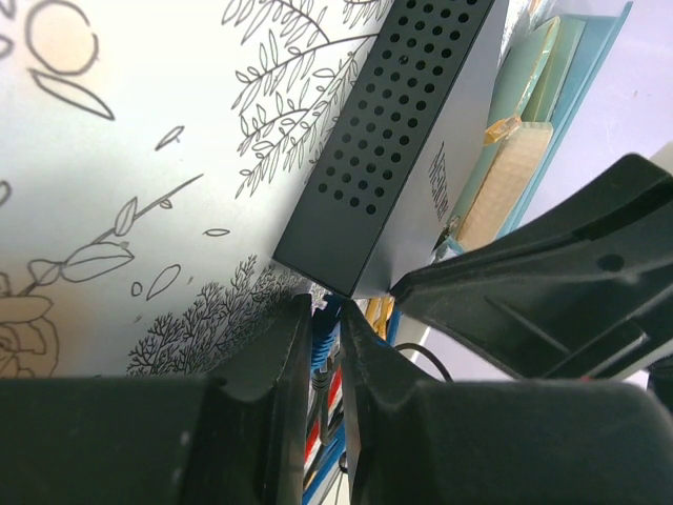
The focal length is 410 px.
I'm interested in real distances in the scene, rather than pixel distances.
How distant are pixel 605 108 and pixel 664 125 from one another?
78 mm

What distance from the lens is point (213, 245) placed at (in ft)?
0.29

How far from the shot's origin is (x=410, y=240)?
15.3 centimetres

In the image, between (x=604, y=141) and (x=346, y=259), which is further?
(x=604, y=141)

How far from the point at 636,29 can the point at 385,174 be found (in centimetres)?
67.6

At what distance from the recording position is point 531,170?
1.188 feet

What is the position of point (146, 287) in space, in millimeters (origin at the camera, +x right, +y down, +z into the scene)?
(-33, 6, 75)

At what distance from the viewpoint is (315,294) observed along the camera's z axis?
0.551ft

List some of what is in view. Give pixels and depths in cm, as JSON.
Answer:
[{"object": "blue plug", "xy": [321, 337], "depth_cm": 14.9}, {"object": "switch", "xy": [421, 137], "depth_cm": 10.9}]

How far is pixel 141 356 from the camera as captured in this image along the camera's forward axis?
83 millimetres

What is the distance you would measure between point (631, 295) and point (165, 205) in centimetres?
17.5

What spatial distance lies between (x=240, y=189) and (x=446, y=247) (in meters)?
0.38

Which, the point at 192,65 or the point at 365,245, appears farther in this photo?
the point at 365,245

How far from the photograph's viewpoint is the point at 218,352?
0.11 meters

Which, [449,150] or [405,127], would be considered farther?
[449,150]

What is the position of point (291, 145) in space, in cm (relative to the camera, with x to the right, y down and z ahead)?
(-0.9, -2.6, 9.9)

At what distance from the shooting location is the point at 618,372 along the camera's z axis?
0.17 meters

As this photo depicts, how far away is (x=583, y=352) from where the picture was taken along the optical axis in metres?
0.17
